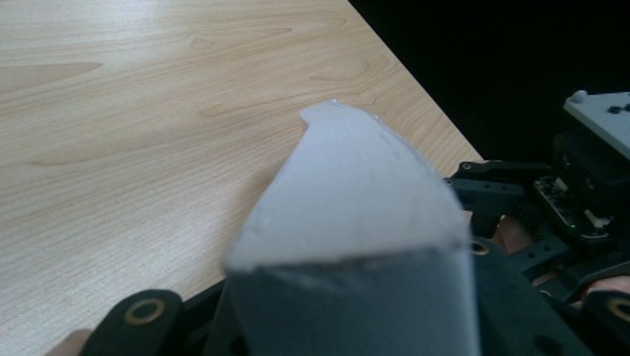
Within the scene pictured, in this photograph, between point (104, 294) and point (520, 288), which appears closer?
point (520, 288)

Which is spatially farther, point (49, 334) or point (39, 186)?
point (39, 186)

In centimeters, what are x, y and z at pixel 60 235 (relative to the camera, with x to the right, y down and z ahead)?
(-11.5, 2.6, 14.3)

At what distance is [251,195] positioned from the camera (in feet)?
0.66

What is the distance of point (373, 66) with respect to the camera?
1.173 feet

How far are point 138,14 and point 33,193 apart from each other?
0.482 ft

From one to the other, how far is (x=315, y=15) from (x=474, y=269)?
342mm

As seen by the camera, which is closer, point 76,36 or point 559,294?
point 559,294

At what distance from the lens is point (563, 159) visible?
0.18 meters

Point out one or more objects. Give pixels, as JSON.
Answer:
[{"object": "magazine", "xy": [357, 215]}]

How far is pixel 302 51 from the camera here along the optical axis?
0.991ft

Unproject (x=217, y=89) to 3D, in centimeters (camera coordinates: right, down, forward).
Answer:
(-7.0, -6.3, 22.9)

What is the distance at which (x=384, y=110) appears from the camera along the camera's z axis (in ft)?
1.06

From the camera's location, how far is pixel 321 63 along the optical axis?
310 millimetres

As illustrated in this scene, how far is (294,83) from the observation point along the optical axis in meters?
0.28

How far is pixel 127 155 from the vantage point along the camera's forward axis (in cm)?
17.5

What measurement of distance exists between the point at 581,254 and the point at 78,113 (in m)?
0.27

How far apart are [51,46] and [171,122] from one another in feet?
0.25
